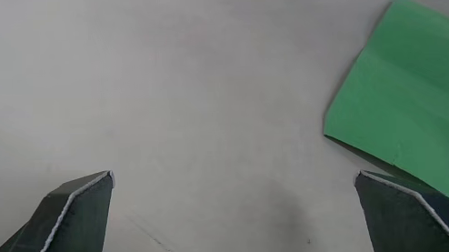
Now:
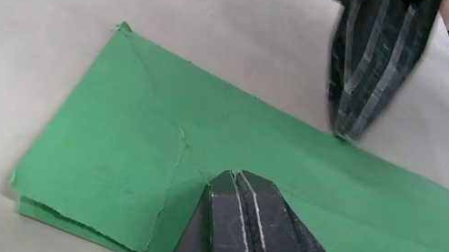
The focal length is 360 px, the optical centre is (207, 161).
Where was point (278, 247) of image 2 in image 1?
on the gripper
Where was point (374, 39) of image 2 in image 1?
out of view
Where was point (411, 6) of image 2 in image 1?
out of view
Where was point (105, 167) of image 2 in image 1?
[361, 133]
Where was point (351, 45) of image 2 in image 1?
out of view
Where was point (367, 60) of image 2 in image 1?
out of view
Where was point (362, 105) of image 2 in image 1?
out of view
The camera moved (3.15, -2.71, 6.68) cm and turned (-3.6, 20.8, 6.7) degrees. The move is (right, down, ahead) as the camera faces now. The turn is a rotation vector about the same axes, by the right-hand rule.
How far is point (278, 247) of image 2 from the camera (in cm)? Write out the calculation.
Same point in image 1: it moves with the camera, so can't triangulate
Depth ≈ 6.4 cm
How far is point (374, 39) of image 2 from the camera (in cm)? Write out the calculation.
Same point in image 1: out of view, so can't triangulate
Depth ≈ 12.0 cm
